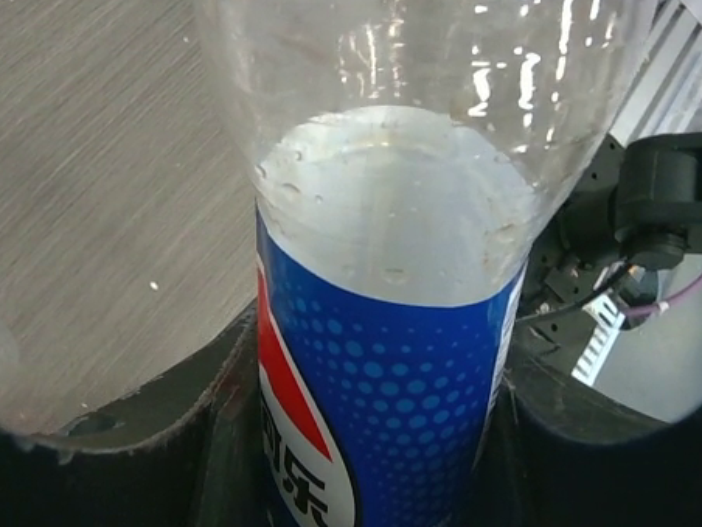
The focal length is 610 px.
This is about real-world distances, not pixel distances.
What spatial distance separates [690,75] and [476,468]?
65.8 cm

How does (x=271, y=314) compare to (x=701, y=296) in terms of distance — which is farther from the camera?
(x=701, y=296)

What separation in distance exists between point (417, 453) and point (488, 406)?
0.013 metres

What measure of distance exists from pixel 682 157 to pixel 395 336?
0.387 meters

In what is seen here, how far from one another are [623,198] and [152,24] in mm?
347

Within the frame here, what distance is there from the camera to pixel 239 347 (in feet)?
0.359

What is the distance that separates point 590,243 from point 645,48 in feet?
0.865

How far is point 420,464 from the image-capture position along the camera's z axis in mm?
92

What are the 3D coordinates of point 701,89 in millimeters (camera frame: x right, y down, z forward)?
(372, -185, 618)

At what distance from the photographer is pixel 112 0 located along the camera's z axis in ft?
1.338

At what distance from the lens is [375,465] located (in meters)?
0.092

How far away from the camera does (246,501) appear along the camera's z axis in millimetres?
105

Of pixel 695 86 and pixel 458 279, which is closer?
pixel 458 279

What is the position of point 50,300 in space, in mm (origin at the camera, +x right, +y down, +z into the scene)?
(-179, 22, 372)

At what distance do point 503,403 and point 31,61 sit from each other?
400 millimetres

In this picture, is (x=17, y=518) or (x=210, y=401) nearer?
(x=17, y=518)

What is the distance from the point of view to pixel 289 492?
0.341 ft

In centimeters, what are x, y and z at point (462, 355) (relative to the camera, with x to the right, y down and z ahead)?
(1.6, 1.3, 8.5)

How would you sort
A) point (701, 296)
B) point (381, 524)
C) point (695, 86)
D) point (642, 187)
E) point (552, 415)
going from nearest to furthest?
point (552, 415) → point (381, 524) → point (642, 187) → point (701, 296) → point (695, 86)

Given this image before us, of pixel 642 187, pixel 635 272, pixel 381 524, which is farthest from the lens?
pixel 635 272

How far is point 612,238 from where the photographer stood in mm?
452

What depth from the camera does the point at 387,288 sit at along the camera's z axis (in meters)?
0.080

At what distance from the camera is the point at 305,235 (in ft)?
0.272
